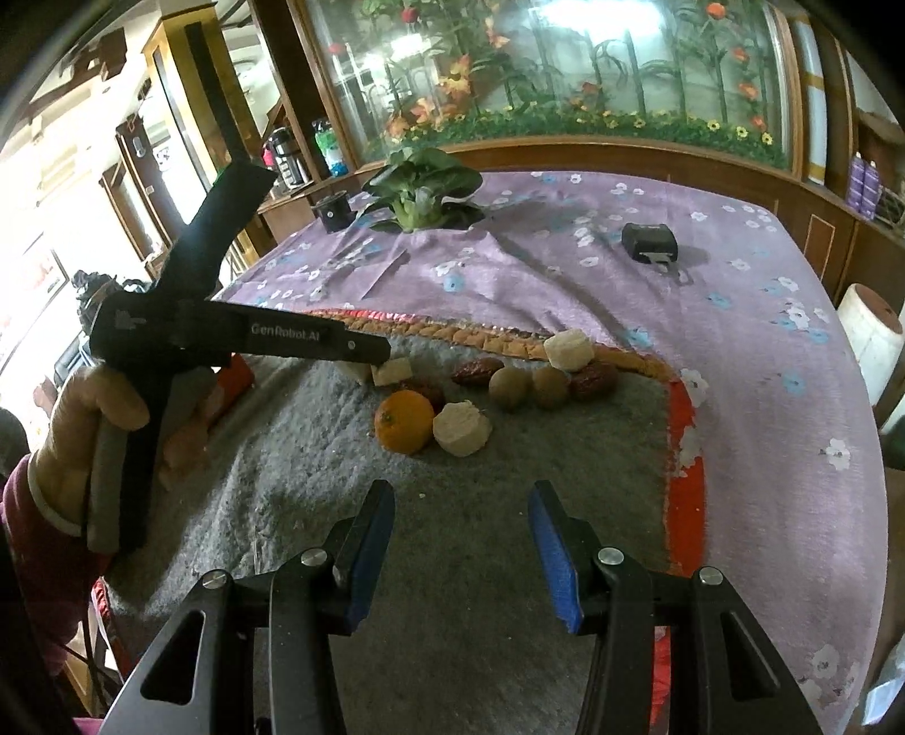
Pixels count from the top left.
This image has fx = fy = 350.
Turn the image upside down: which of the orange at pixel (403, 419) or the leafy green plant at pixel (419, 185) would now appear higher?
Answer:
the orange
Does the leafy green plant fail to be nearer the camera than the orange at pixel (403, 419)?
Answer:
yes
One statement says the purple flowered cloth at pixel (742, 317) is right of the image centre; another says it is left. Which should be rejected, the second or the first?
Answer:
the second
